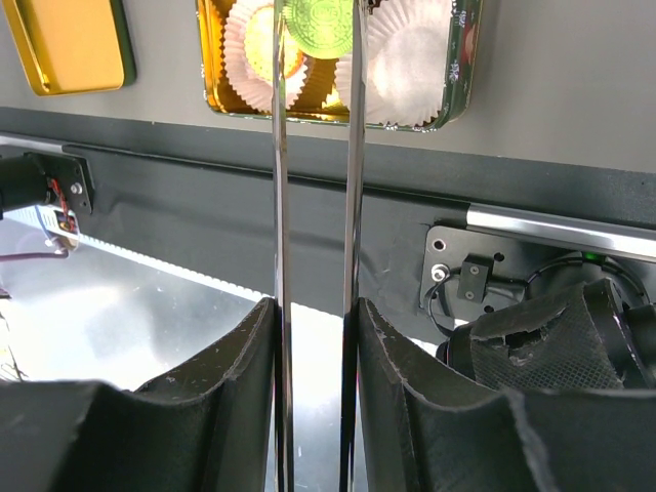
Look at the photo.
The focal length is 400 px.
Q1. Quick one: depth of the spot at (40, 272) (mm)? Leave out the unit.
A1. 639

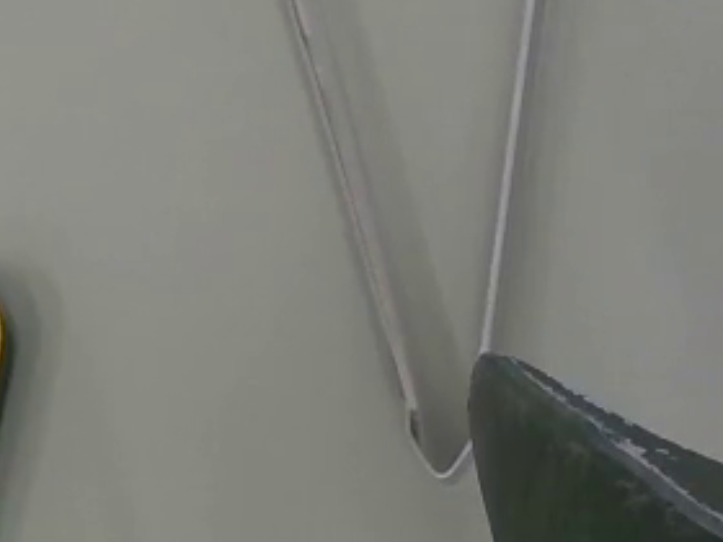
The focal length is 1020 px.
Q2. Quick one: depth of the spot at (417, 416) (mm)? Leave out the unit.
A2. 328

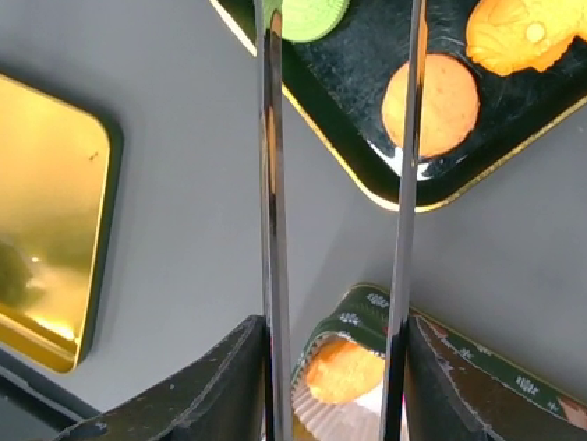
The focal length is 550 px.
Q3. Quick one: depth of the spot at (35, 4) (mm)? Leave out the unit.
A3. 314

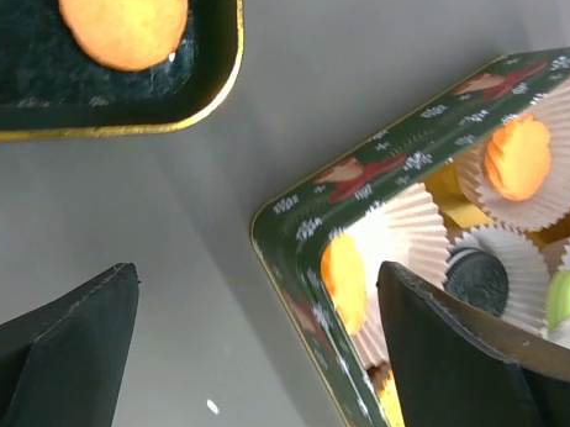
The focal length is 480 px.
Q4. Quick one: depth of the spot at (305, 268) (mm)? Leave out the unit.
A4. 165

